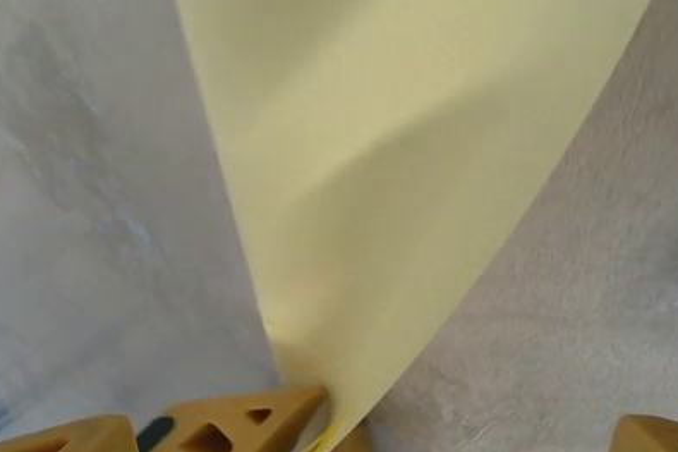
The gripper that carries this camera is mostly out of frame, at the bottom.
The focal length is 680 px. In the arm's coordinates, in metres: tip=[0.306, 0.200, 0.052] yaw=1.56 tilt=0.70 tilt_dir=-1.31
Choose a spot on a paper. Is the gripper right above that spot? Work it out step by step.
Paper: pixel (400, 67)
Spot straight below the gripper: (518, 290)
Error right in the picture ≈ -0.025 m
Error up in the picture ≈ 0.036 m
Picture right, in the arm's axes = (cos(yaw), sin(yaw)) = (cos(1.56), sin(1.56)) = (0.011, 1.000)
Picture up, in the arm's axes = (-sin(yaw), cos(yaw)) = (-1.000, 0.011)
Move = error right × picture right + error up × picture up = -0.025 × (0.011, 1.000) + 0.036 × (-1.000, 0.011) = (-0.036, -0.025) m
Target = tip + move = (0.306, 0.200) + (-0.036, -0.025) = (0.270, 0.175) m
Length of the move = √((-0.036)² + (-0.025)²) = 0.044 m
Lined up (within 0.02 m)? 0.044 ≥ 0.02, so no
